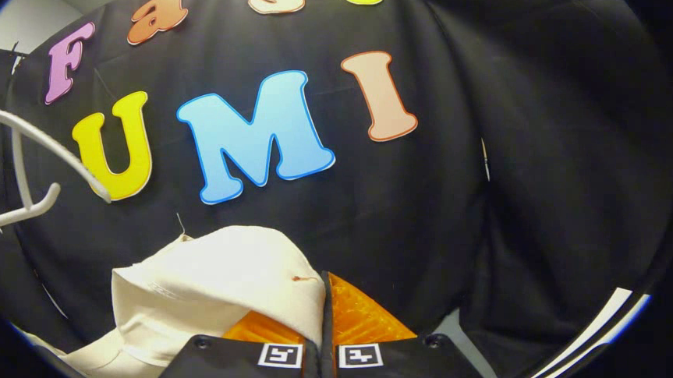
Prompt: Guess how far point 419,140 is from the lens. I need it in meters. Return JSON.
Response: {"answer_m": 0.694}

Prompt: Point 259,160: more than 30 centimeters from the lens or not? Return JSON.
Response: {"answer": true}

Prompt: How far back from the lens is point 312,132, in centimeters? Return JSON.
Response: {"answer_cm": 60.8}

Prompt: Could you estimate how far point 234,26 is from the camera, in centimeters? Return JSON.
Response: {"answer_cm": 51.8}

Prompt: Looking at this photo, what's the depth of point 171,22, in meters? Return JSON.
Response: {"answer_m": 0.463}

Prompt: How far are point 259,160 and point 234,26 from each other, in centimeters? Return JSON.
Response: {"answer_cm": 45.9}

